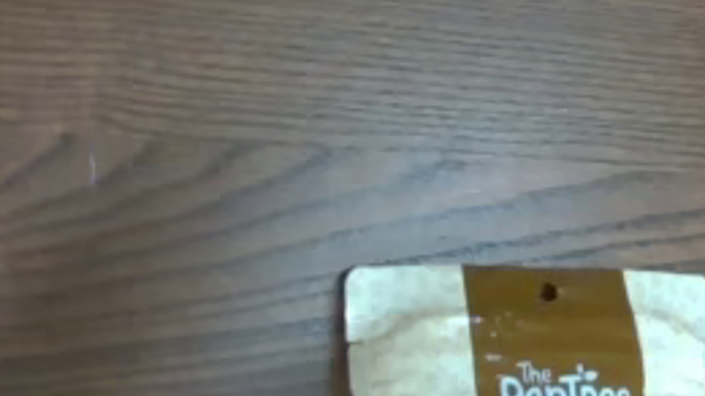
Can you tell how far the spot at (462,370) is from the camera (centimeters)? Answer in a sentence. In camera coordinates, the spot at (462,370) has a depth of 30.9 cm.
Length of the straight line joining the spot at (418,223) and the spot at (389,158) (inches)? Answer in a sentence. The 3D distance between the spot at (418,223) and the spot at (389,158) comes to 1.1 in.
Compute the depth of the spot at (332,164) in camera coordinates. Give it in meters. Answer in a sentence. The estimated depth of the spot at (332,164) from the camera is 0.348 m.
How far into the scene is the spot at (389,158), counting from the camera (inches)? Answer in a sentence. Measured from the camera, the spot at (389,158) is 13.8 in away.
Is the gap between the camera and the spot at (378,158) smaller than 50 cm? Yes
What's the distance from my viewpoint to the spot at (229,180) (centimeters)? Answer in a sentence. In camera coordinates, the spot at (229,180) has a depth of 34.4 cm.
